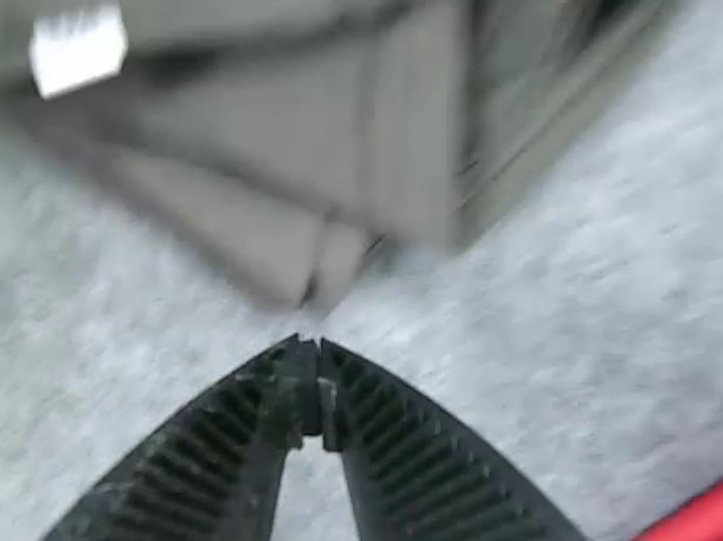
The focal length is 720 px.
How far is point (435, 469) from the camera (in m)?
0.099
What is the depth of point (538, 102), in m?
0.186
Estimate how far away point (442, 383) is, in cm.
21.3
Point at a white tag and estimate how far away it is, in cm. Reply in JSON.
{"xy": [78, 48], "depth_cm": 16.9}
